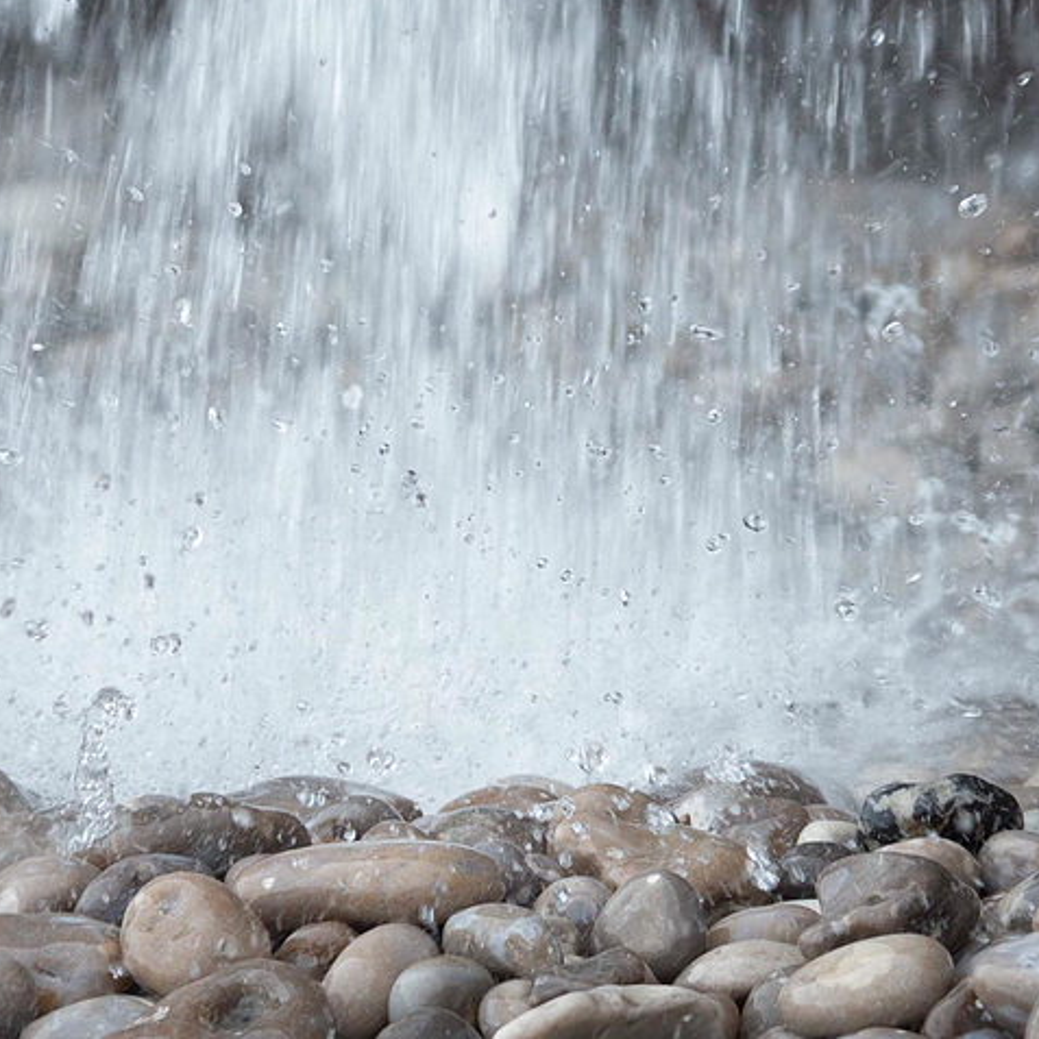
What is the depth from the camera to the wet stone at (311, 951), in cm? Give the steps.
Edges: (338, 922), (299, 970)
True size parallel to the image plane ~ 2.1 cm
Size in pixels = sqrt((338 - 299)**2 + (970 - 922)**2) = 62 px
Focal length ~ 6590 px
Depth = focal length * true size / size in pixels = 6590 * 2.1 / 62 = 223.2 cm
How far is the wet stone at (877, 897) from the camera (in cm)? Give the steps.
Edges: (803, 932), (977, 923)
True size parallel to the image plane ~ 5.9 cm
Size in pixels = sqrt((977 - 803)**2 + (932 - 923)**2) = 174 px
Depth = focal length * true size / size in pixels = 6590 * 5.9 / 174 = 223.5 cm
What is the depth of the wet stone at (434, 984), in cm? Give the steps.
Edges: (392, 985), (492, 987)
True size parallel to the image plane ~ 3.4 cm
Size in pixels = sqrt((492 - 392)**2 + (987 - 985)**2) = 100 px
Depth = focal length * true size / size in pixels = 6590 * 3.4 / 100 = 224.1 cm
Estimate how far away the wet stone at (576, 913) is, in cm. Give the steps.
Edges: (535, 900), (591, 938)
True size parallel to the image plane ~ 2.4 cm
Size in pixels = sqrt((591 - 535)**2 + (938 - 900)**2) = 68 px
Depth = focal length * true size / size in pixels = 6590 * 2.4 / 68 = 232.6 cm
